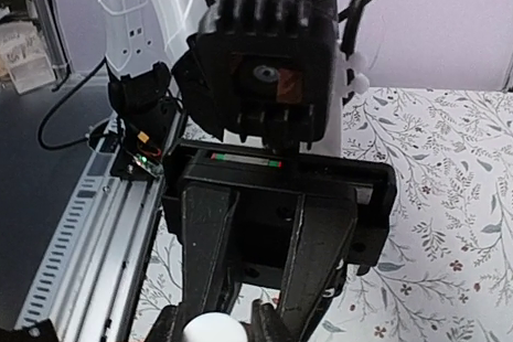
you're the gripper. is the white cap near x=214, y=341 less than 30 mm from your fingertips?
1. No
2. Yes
2
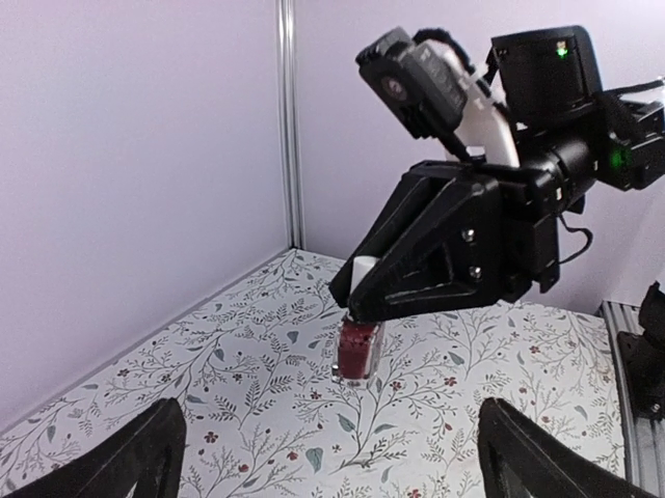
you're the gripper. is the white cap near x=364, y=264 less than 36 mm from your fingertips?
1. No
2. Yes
1
